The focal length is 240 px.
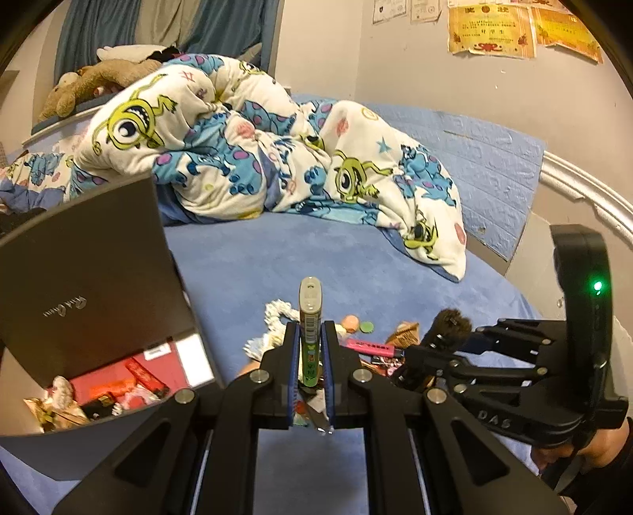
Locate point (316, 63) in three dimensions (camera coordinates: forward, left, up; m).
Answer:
(0.963, -0.038, 1.068)

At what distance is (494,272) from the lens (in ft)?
1.589

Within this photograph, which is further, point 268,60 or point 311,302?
point 268,60

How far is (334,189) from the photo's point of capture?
2.282ft

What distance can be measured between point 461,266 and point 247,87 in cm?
82.6

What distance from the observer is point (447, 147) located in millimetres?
699

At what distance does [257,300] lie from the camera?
0.385m

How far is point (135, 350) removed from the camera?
252 mm

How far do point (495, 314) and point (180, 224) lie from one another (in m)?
0.793

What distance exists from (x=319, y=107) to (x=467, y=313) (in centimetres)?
78.4

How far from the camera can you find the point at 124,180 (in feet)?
0.580

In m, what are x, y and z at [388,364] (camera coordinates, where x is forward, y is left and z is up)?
(0.286, -0.102, -0.129)

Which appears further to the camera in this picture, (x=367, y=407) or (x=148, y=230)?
(x=148, y=230)

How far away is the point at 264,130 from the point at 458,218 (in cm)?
66.0

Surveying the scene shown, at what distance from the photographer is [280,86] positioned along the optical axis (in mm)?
681

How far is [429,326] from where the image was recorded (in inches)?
13.66
